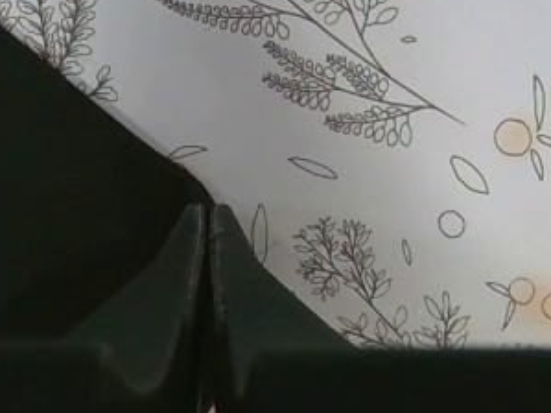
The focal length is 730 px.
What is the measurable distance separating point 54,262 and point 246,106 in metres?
0.053

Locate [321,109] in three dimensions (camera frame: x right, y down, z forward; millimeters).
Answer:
(10, -20, 152)

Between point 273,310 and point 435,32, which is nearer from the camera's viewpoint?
point 273,310

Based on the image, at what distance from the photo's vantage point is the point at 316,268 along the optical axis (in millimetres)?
161

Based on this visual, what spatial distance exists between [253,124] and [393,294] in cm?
4.9

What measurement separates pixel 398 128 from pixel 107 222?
0.213 ft

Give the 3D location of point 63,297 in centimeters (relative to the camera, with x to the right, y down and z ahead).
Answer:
(-4.6, 2.0, 15.7)

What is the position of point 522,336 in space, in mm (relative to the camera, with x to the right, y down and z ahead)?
(55, 29, 172)

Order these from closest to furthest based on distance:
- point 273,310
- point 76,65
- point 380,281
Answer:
point 273,310 < point 76,65 < point 380,281

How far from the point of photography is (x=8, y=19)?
0.457ft

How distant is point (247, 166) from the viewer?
0.504 ft

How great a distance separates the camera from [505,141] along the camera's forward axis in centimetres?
15.9

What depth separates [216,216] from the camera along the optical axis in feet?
0.461

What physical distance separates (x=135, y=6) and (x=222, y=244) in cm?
5.4

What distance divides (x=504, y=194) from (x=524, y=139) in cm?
1.3

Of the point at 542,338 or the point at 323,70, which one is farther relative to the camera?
the point at 542,338

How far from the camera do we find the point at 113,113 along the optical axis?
0.482 ft

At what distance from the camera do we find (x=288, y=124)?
0.500ft

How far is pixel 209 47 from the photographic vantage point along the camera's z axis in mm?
146

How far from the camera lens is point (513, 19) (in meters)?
0.153

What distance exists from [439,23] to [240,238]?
64 mm

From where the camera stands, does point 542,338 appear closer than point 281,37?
No

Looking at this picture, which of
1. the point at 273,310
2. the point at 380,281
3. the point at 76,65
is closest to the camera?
the point at 273,310
